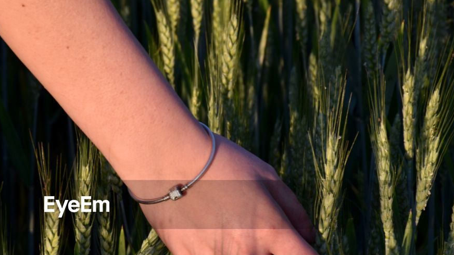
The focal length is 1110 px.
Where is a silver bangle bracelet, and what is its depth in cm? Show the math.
Position in the image: (187, 186)
Edges: (141, 203), (215, 145)
Size in pixels = sqrt((215 - 141)^2 + (203 - 145)^2) = 94 px
Physical size: about 6.0 cm
Depth = focal length * physical size / size in pixels = 1110 * 6.0 / 94 = 70.9 cm
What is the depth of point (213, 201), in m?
0.704
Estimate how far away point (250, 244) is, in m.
0.710
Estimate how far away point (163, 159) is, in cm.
70.2
